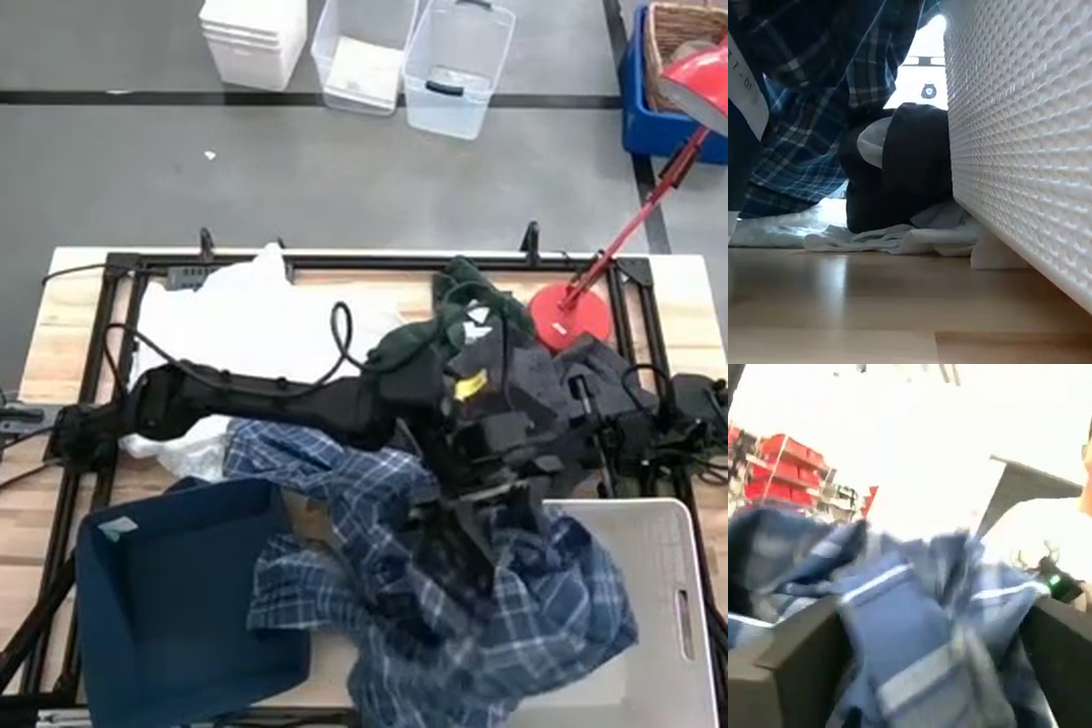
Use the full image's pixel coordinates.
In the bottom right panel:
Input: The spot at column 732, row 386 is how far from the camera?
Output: The distance between the lens and the spot at column 732, row 386 is 0.318 metres.
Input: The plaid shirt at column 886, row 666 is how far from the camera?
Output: The distance between the lens and the plaid shirt at column 886, row 666 is 0.079 metres.
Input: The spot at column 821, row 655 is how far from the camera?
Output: The distance between the lens and the spot at column 821, row 655 is 0.079 metres.
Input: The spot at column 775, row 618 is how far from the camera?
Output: The distance between the lens and the spot at column 775, row 618 is 0.105 metres.
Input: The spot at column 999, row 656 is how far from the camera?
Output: The distance between the lens and the spot at column 999, row 656 is 0.089 metres.
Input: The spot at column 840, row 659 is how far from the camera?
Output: The distance between the lens and the spot at column 840, row 659 is 0.093 metres.
